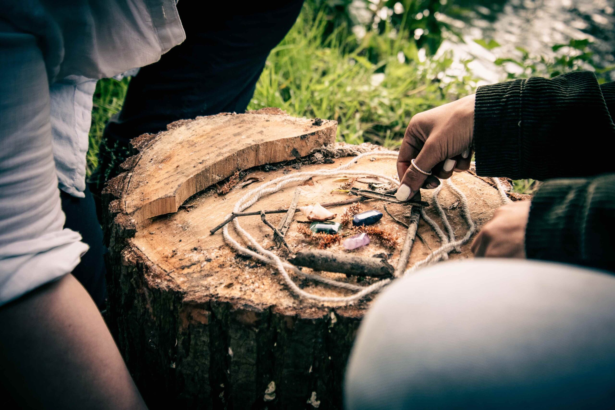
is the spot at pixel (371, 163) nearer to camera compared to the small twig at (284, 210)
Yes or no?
no
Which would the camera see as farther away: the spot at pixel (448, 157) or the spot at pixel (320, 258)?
the spot at pixel (448, 157)
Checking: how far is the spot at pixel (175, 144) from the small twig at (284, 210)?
19.8 cm
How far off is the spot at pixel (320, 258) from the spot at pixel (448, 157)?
21.5 cm
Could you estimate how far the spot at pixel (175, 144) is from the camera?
72.1 cm
